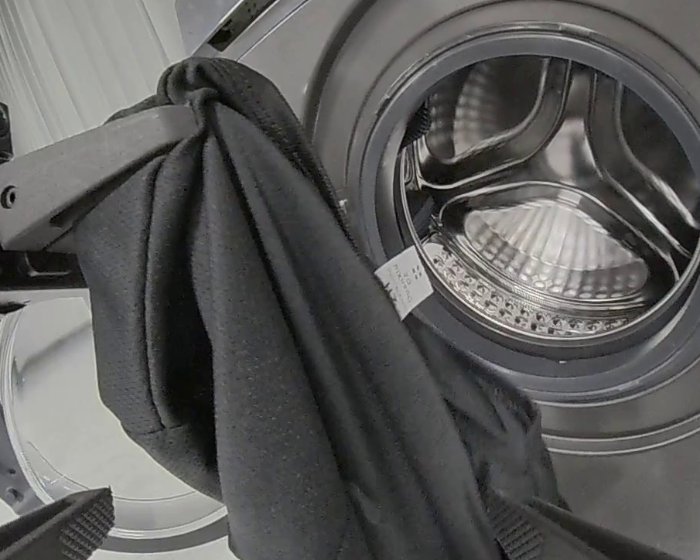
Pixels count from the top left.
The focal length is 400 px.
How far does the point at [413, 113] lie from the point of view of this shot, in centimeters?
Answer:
Approximately 35.0 centimeters.
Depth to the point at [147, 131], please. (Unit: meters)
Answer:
I'd say 0.101 meters.
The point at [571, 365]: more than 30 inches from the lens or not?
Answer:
nope
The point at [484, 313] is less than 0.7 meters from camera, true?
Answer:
yep
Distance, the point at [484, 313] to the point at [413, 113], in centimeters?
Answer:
I get 25.5 centimeters.
